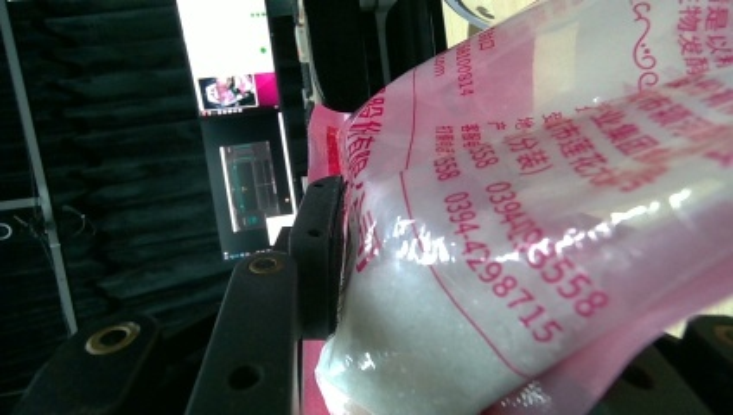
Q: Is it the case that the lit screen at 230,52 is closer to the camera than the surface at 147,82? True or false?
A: true
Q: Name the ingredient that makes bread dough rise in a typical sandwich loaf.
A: Yeast
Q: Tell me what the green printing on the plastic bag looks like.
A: The printing on the bag is pinkish red, not green, and consists of Chinese characters and numbers.
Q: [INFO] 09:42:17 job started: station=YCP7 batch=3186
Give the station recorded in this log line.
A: YCP7
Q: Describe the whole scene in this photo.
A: A black gripper holds a clear plastic bag printed with Chinese text and phone numbers, with white contents inside. Behind it, lit screens stand out against a dark, rippled backdrop, and a metal frame runs along the left side. The view appears to be turned on its side.
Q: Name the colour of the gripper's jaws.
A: Black
